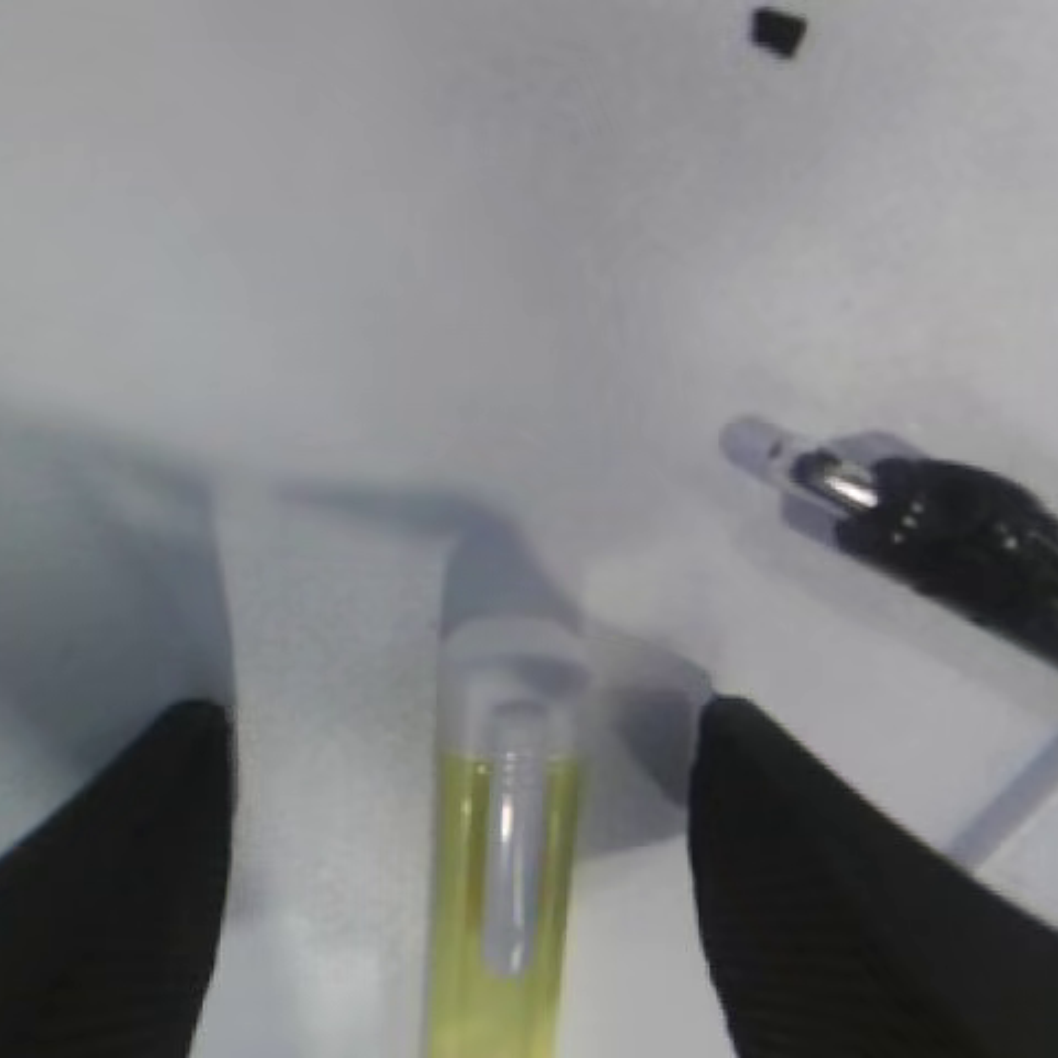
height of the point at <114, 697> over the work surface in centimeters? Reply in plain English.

It's 0.0 cm up.

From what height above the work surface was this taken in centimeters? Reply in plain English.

It's 11.0 cm up.

